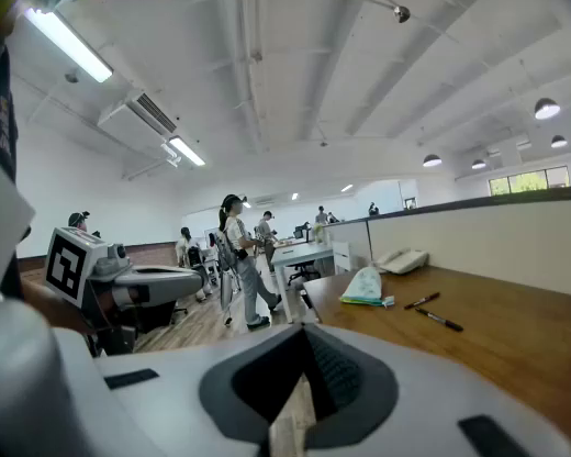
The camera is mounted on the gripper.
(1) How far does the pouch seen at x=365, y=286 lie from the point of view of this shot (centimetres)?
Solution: 53.5 cm
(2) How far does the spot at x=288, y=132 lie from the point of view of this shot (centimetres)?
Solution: 369.5 cm
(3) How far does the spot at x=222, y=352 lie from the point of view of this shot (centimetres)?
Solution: 6.4 cm
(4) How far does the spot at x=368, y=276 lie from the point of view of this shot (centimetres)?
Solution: 56.9 cm
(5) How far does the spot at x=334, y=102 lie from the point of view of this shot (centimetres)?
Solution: 287.9 cm
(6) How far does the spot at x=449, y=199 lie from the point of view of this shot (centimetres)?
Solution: 391.2 cm
